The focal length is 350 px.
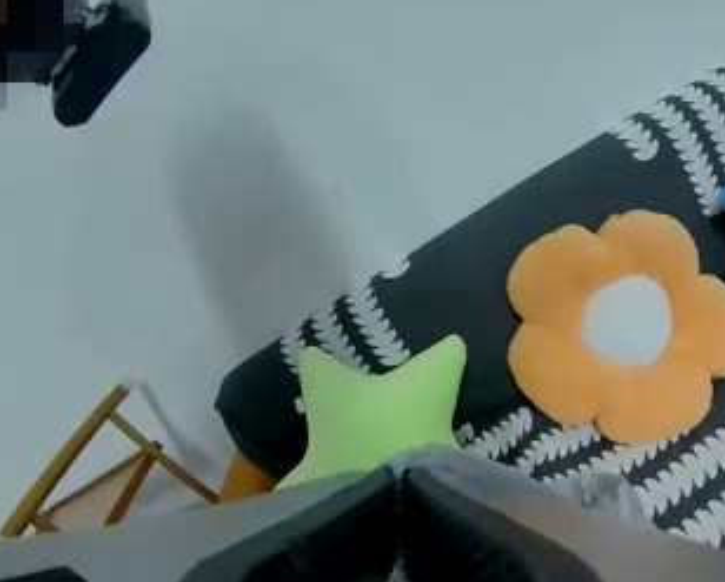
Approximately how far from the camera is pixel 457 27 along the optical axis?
402 mm

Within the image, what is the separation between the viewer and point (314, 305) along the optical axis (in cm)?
56.8

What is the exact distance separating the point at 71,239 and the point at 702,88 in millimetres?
1065

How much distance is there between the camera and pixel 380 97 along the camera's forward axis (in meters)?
0.45

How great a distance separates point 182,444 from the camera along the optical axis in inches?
27.32

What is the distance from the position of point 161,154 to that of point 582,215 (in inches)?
24.00

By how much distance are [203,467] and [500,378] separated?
64.8cm

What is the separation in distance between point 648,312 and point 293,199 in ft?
1.67

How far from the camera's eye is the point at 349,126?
465mm

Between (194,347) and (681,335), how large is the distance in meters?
0.75

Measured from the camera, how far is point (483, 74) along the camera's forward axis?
426 mm

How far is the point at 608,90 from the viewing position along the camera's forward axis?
0.42 m

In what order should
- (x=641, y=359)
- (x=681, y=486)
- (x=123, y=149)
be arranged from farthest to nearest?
1. (x=123, y=149)
2. (x=641, y=359)
3. (x=681, y=486)

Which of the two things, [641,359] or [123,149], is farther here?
[123,149]

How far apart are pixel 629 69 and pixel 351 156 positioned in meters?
0.45

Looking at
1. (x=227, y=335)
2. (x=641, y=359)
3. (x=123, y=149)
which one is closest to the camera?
(x=641, y=359)

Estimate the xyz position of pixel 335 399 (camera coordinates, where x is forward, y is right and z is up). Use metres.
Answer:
(0.462, -0.037, -0.143)

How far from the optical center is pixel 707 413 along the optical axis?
0.31 metres

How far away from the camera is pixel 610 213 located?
0.41m

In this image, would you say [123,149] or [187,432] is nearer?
[123,149]

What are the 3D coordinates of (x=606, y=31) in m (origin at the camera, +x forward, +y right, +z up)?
(0.381, 0.348, 0.383)

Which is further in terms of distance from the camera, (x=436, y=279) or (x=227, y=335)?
(x=227, y=335)

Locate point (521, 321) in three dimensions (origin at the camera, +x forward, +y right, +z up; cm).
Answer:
(46.9, 22.2, -4.4)
